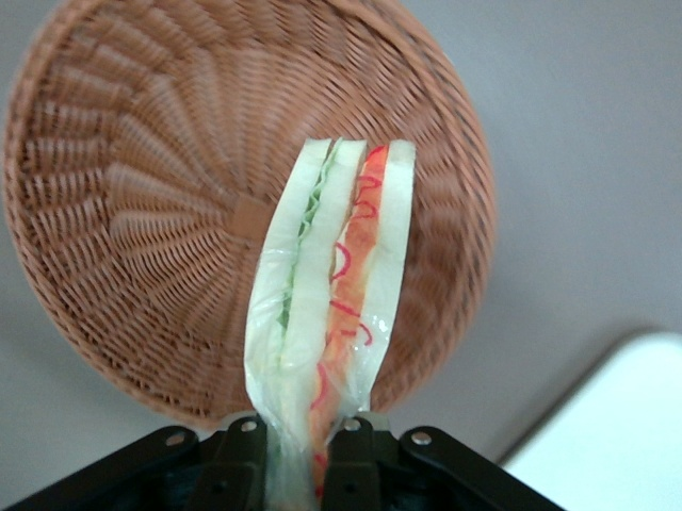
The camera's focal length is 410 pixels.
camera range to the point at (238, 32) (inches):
9.5
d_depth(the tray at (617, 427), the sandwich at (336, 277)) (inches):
6.9
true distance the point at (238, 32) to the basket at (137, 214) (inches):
5.5
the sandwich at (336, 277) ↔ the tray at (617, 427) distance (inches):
11.8
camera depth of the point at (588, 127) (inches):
10.1
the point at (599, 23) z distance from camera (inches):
9.4
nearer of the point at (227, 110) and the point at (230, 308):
point at (227, 110)
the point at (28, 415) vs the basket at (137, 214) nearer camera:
basket at (137, 214)
